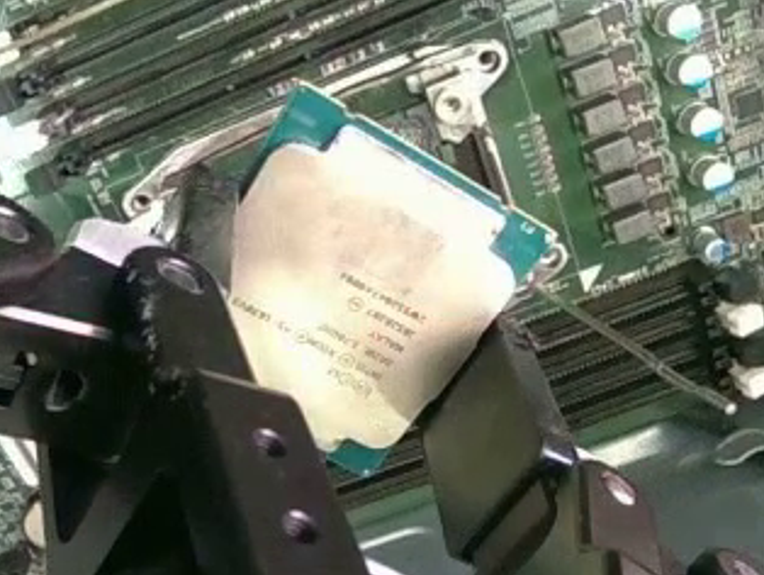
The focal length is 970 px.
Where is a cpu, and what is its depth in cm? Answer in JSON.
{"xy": [375, 305], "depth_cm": 14.2}
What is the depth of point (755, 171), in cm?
25.2
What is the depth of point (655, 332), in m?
0.270
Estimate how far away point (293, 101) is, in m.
0.134
